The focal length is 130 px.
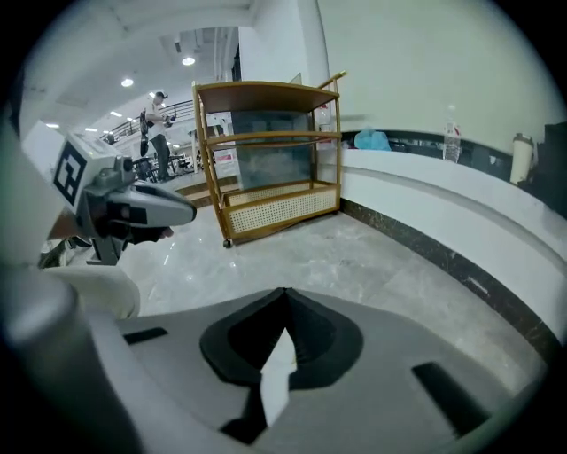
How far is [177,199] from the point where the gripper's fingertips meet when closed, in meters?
0.158

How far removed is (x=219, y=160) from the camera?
1.492 meters

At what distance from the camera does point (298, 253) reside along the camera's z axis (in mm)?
556

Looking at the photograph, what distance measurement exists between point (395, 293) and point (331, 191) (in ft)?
1.901

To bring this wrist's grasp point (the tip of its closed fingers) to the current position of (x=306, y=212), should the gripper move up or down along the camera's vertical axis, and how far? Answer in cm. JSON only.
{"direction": "up", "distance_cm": 10.3}

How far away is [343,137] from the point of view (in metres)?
0.848

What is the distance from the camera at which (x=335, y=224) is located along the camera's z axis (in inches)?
28.81

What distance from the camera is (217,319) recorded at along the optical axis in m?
0.055

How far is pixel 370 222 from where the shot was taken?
0.664 meters

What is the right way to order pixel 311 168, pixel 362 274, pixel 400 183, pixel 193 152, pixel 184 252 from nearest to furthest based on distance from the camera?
pixel 362 274 < pixel 400 183 < pixel 184 252 < pixel 311 168 < pixel 193 152

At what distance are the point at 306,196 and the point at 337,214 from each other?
0.968ft

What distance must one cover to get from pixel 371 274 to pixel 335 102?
0.852 meters

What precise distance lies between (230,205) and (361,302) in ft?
2.738

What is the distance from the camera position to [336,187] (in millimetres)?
732

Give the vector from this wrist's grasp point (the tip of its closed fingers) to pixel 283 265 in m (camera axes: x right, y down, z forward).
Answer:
(0.003, 0.119, 0.395)

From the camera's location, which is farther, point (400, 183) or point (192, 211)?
point (400, 183)

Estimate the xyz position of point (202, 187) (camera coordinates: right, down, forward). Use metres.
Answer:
(-1.006, -0.414, 1.441)

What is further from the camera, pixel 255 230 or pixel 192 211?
pixel 255 230

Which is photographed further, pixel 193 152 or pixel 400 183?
pixel 193 152

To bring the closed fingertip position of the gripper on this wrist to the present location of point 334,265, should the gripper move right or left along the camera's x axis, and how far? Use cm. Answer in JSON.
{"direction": "right", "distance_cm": 19.5}

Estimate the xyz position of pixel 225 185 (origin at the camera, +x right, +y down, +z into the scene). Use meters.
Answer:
(-0.753, -0.453, 1.566)

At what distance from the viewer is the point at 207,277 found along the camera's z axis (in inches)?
18.20

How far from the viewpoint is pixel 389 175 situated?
49.8cm

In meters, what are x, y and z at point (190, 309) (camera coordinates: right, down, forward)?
(-0.315, 0.290, 0.338)

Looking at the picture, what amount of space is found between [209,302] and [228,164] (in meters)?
1.603

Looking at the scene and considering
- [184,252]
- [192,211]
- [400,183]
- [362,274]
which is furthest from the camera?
[184,252]

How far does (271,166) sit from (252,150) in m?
0.158
